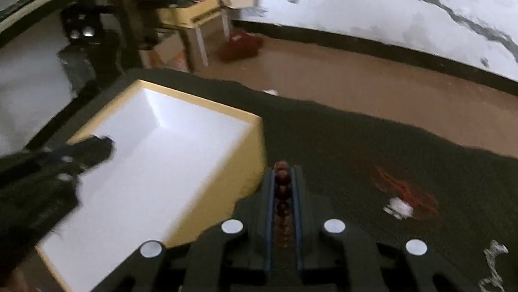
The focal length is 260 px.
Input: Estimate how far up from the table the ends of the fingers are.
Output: 0.215 m
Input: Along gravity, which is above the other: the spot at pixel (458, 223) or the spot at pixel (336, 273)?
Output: the spot at pixel (336, 273)
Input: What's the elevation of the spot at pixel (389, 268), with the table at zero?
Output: 0.245 m
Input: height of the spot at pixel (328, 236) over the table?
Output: 0.247 m
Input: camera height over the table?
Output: 0.326 m
